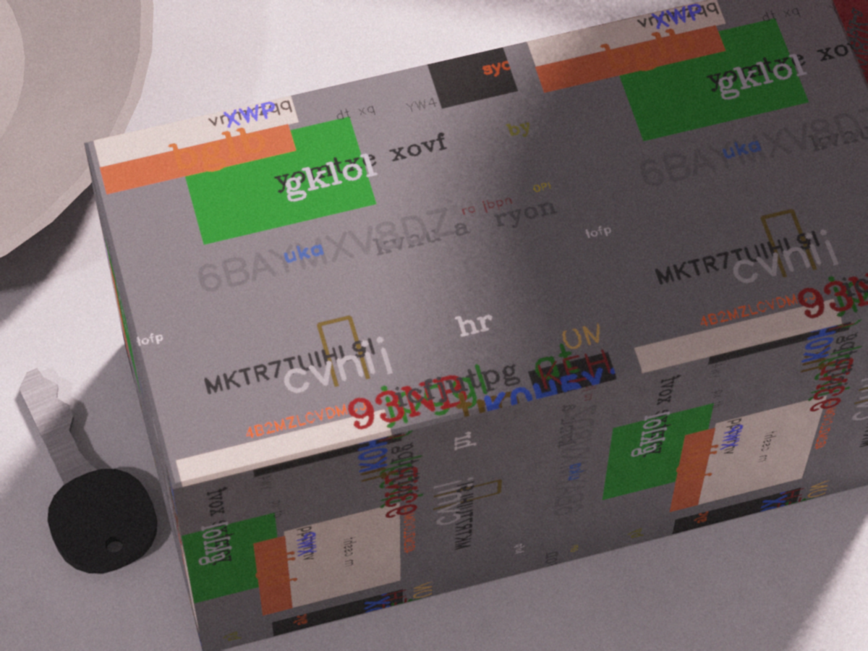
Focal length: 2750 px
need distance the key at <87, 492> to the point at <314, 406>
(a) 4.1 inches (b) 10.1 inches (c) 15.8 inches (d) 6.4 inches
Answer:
a
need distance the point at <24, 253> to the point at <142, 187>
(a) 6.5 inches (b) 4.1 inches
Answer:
b
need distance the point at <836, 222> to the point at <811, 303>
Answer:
0.8 inches
